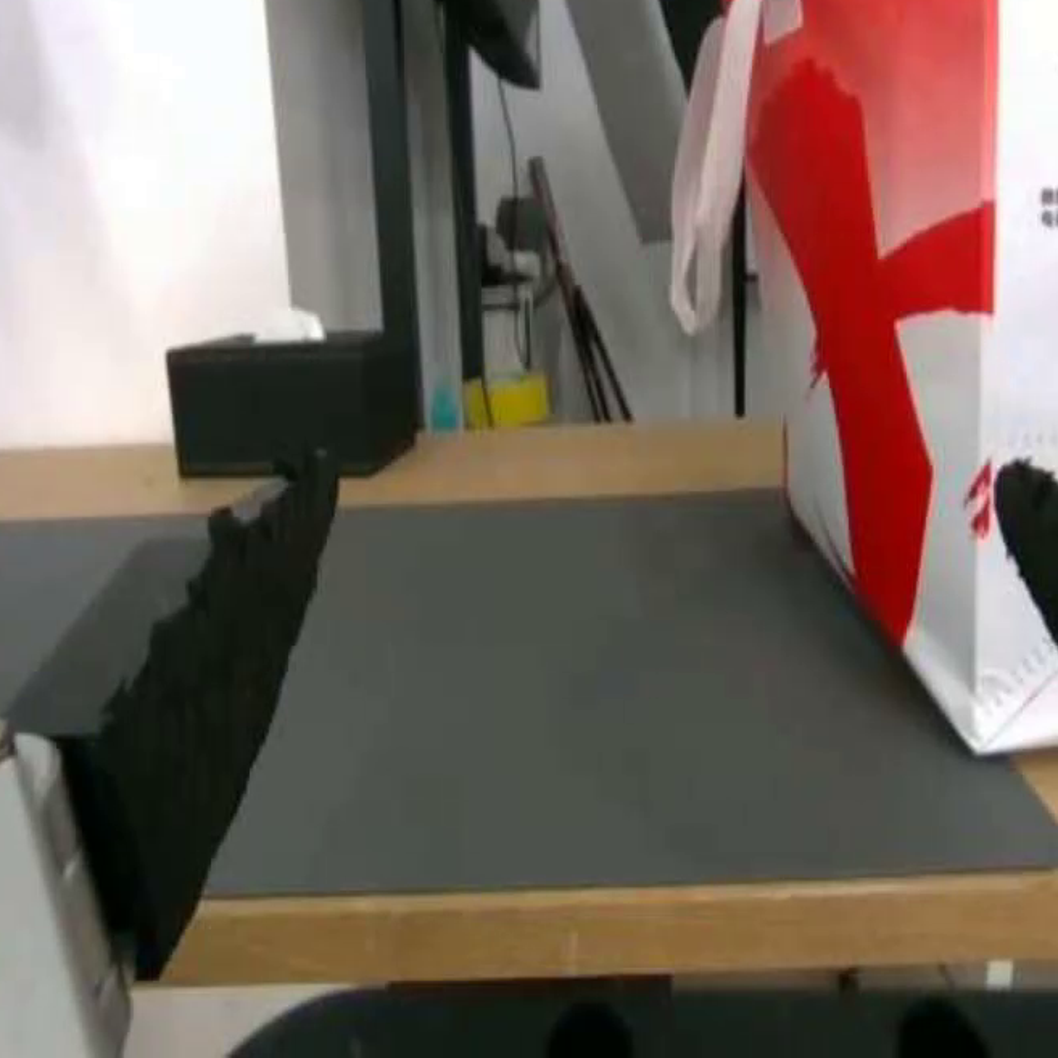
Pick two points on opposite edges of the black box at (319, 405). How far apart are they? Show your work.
Actual size ~ 22.4 cm
Edges: (173, 412), (417, 401)
Apparent size = sqrt((417 - 173)**2 + (412 - 401)**2) = 244 px
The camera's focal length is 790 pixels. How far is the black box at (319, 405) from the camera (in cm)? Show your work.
Distance from the camera = focal length * actual size / apparent size = 790 * 22.4 / 244 = 72.5 cm
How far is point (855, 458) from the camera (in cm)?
34.7
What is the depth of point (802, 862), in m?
0.27
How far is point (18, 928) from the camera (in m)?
0.06
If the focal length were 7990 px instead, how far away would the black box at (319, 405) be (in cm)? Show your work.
Distance from the camera = focal length * actual size / apparent size = 7990 * 22.4 / 244 = 733.5 cm
